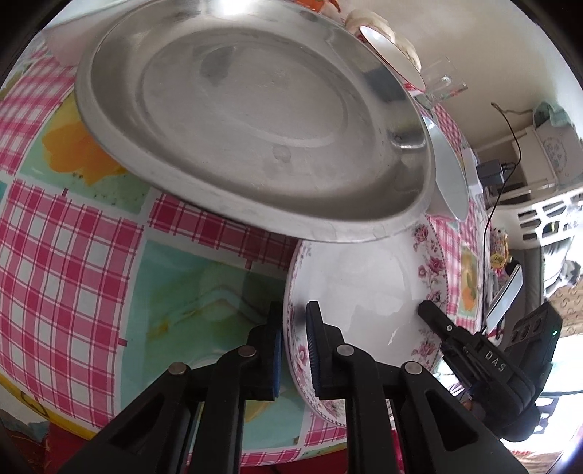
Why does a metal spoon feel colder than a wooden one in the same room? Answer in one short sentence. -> Metal conducts heat away from your hand faster than wood does.
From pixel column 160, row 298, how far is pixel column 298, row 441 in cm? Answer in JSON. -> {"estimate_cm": 12.9}
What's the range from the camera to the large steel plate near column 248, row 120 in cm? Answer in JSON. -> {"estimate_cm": 10.5}
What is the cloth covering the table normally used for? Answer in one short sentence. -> It is used to protect and decorate a table.
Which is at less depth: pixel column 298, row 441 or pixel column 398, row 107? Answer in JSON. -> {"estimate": "pixel column 298, row 441"}
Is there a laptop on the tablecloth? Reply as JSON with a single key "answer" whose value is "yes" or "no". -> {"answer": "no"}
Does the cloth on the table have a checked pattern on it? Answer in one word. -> Yes
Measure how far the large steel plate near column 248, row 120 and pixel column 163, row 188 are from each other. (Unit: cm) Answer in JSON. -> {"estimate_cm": 7.8}
